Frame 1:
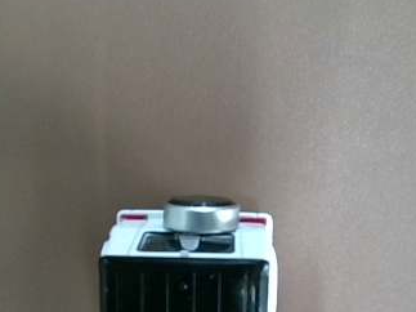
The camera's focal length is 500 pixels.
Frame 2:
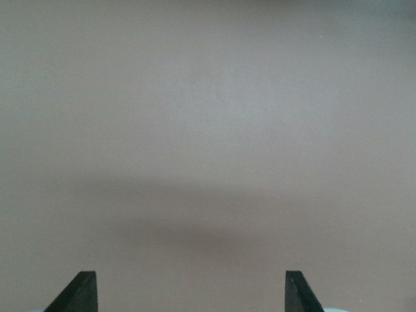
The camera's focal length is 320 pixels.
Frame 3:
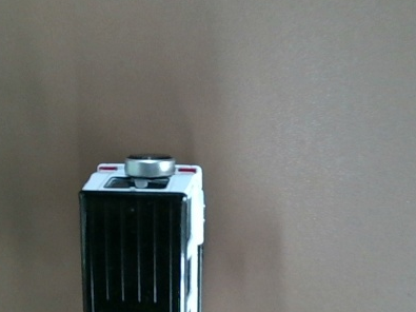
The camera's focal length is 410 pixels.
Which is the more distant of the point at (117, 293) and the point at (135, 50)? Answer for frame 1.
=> the point at (135, 50)
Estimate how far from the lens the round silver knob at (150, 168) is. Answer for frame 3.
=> 16 cm
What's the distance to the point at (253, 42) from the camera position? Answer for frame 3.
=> 20 cm
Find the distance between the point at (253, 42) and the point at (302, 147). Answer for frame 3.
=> 6 cm
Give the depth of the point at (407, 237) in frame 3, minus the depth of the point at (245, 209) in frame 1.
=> 4 cm
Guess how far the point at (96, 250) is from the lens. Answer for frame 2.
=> 53 cm
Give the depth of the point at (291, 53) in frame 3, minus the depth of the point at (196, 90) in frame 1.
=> 3 cm
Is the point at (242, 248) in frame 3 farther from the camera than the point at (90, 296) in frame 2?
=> yes
